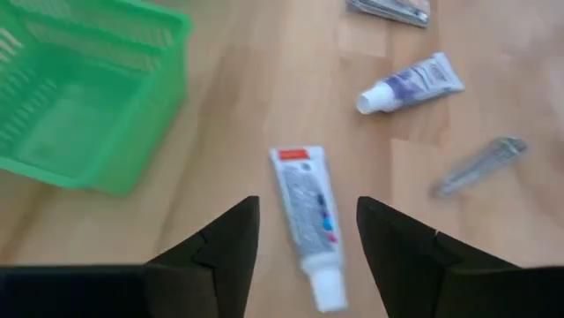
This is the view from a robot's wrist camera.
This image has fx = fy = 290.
Prompt: How far the fingers are from the white toothpaste tube located at x=302, y=175?
Response: 7.8 cm

